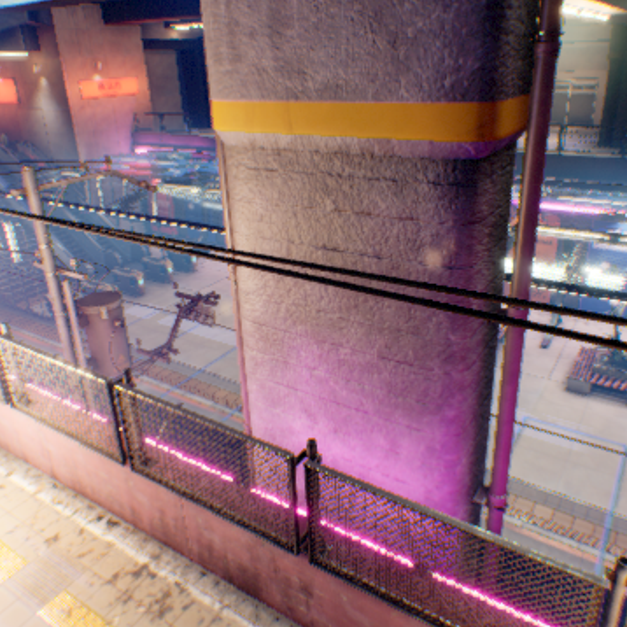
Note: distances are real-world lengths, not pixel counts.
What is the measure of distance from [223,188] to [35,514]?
16.4 feet

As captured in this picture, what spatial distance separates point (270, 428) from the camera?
7.71 meters

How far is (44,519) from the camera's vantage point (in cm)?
755

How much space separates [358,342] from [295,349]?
37.0 inches

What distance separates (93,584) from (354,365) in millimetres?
3918

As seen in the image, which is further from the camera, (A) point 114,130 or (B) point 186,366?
(A) point 114,130

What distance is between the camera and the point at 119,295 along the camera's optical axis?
37.9 ft

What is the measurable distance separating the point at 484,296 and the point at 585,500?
15199mm

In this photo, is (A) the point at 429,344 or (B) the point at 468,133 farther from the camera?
(A) the point at 429,344

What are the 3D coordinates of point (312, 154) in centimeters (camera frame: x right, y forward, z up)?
(-1, 570, 165)

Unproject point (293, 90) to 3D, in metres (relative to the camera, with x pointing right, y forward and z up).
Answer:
(-0.20, 5.47, 2.23)

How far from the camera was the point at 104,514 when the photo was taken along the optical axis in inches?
297

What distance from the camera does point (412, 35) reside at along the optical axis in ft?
15.2

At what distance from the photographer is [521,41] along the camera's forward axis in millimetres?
4794

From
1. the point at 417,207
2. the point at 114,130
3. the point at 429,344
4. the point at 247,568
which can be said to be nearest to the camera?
the point at 417,207

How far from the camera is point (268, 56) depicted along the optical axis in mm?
5478

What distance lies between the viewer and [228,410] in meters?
20.2

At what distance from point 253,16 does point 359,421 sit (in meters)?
4.56

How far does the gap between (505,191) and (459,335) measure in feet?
5.17

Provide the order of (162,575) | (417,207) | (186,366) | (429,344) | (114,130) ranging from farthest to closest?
(114,130) > (186,366) > (162,575) > (429,344) > (417,207)

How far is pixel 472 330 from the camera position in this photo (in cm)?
573

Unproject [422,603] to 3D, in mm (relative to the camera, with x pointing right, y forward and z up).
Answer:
(970, 5078, -2543)

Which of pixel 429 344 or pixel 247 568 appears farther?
pixel 247 568
